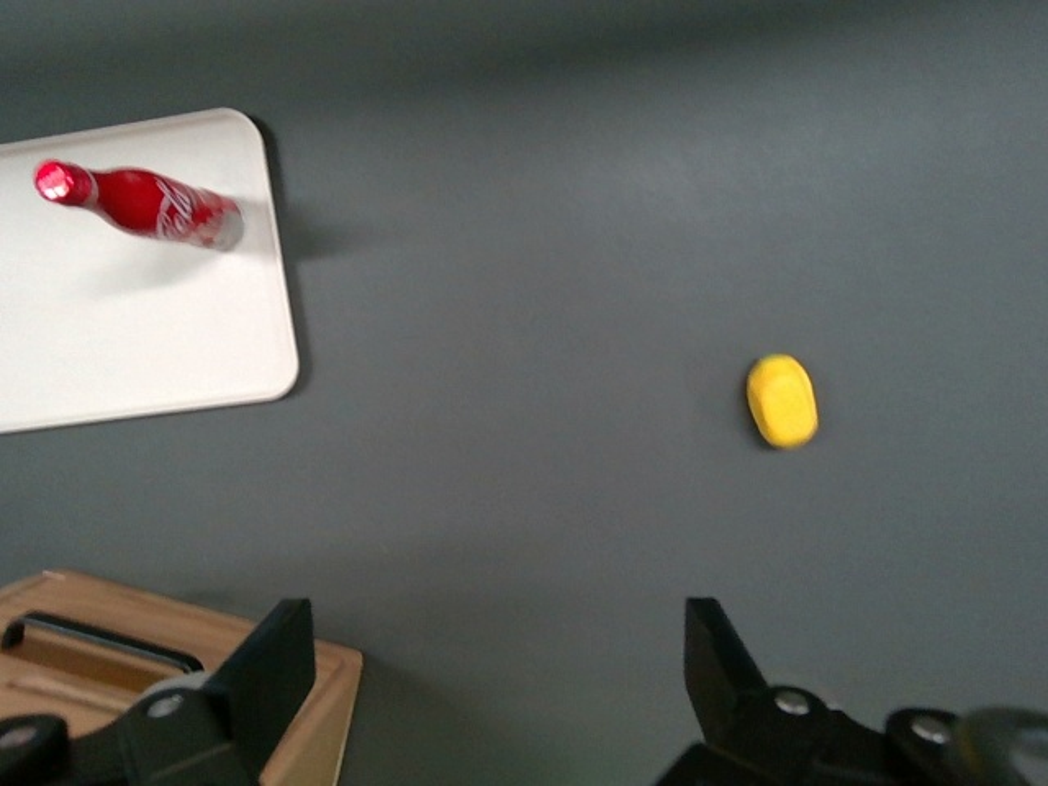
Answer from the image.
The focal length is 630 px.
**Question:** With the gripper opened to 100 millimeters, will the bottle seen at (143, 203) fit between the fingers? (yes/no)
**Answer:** Yes

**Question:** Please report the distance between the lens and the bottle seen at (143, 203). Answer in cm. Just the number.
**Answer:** 47.2

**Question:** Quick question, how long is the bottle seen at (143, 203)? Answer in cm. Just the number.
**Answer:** 17.2

